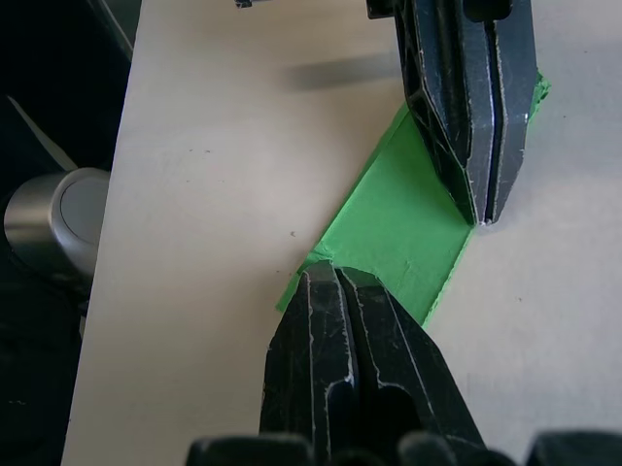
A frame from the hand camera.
**What's the 3D distance the spot at (590, 133) to the spot at (120, 190) in centimetres?**
That's roughly 15.7 cm.

**Can you tell how far the spot at (137, 122) is from the camera in centimetres?**
It's roughly 14.6 cm from the lens.

**Next: depth of the spot at (378, 135) minus depth of the spot at (540, 327). I need it in centimetres.**
About 3.1 cm further away.

**From the camera, how far is the spot at (590, 133) in centimetres?**
I'd say 12.0 cm.

**Need depth of the spot at (417, 171) from the camera. I need it in centimetres.**
It's about 11.9 cm away.

**Range to the spot at (580, 137) in centimetres?**
Approximately 11.9 cm.

**Not the pixel distance, the real one: how far is the spot at (417, 171) from the spot at (137, 122) in centimetres?**
Somewhere around 10.6 cm.

**Depth to the spot at (120, 190), please. I need it in centimetres.**
The spot at (120, 190) sits about 13.3 cm away.

